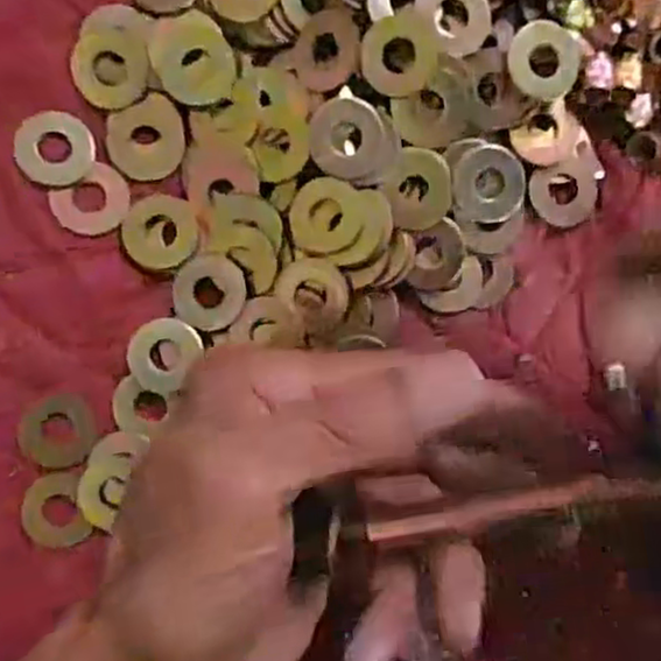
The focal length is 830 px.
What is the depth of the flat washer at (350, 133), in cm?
26.5
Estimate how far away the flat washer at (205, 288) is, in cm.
27.2
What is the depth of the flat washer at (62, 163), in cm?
26.7
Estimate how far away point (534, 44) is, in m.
0.268
